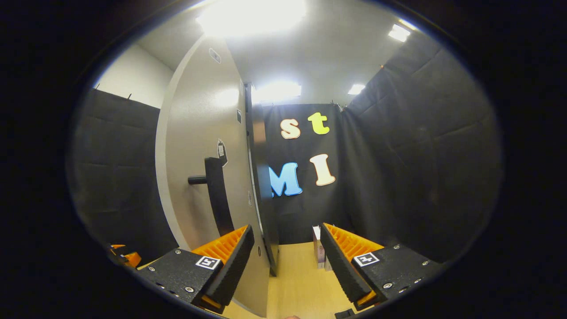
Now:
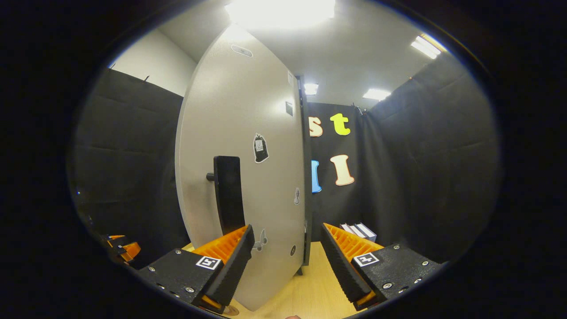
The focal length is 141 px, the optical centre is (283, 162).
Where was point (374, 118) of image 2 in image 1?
[352, 113]
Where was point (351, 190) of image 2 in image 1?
[333, 190]
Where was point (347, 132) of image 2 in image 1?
[326, 131]
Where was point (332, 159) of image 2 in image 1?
[311, 160]
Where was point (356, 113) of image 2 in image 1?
[336, 110]
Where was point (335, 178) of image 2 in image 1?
[315, 178]
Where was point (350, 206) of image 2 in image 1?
[333, 206]
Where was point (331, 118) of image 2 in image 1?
[309, 119]
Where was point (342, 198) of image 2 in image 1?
[324, 199]
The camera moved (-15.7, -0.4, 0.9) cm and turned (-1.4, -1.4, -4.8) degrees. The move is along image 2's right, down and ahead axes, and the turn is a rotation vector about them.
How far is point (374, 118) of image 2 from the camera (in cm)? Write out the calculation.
In image 1: (352, 113)
Lens distortion: too large to triangulate
Depth by eye ≈ 109.4 cm
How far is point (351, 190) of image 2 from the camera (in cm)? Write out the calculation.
In image 1: (333, 190)
Lens distortion: too large to triangulate
Depth by eye ≈ 108.2 cm
